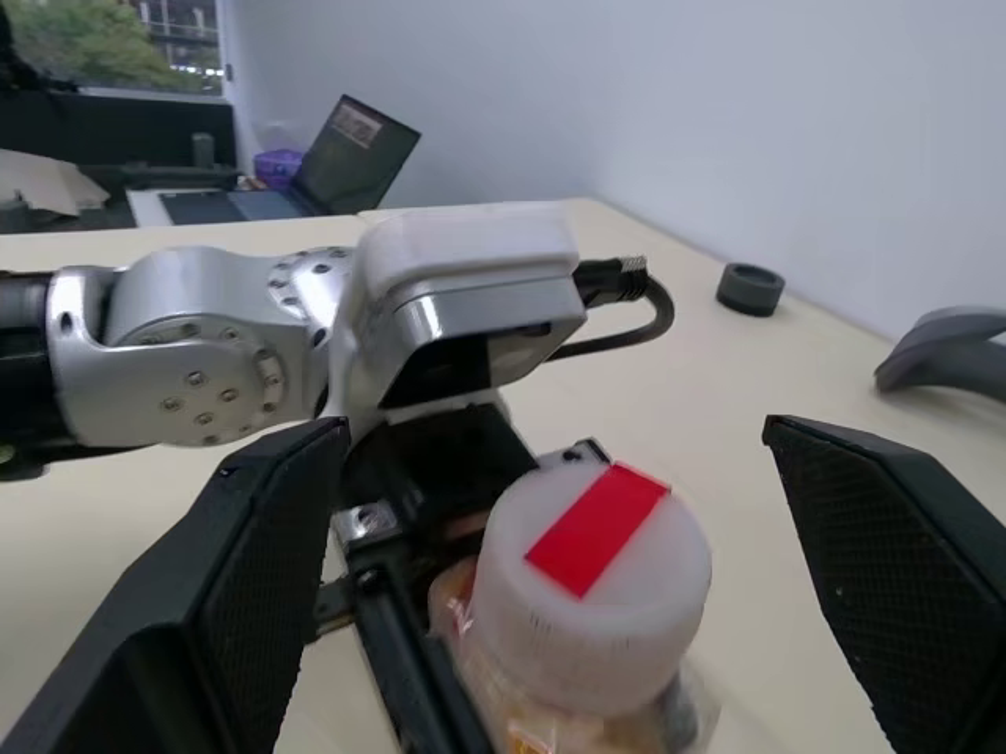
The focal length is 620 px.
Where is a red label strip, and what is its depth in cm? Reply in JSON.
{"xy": [591, 533], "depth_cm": 11.0}
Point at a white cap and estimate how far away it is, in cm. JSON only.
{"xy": [599, 652], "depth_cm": 9.8}
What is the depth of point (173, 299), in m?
0.173
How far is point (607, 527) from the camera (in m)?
0.111
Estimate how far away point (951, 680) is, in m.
0.062
